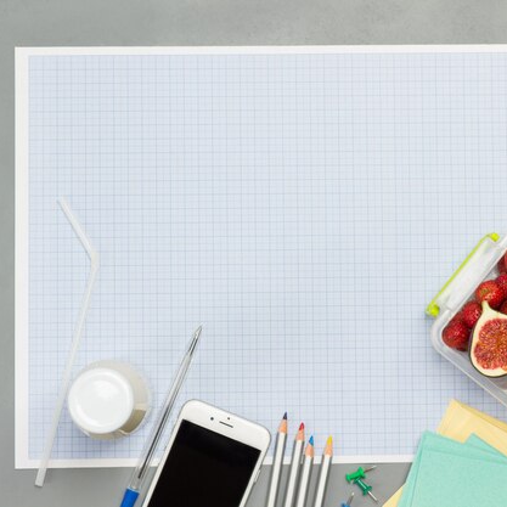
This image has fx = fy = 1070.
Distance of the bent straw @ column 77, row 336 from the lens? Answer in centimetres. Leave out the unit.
75.4
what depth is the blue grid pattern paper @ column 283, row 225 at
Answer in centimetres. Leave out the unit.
76.3
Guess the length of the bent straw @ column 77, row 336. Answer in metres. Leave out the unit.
0.202
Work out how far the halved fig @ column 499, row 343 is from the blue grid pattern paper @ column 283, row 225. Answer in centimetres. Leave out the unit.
17.3
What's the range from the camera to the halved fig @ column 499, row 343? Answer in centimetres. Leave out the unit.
72.4
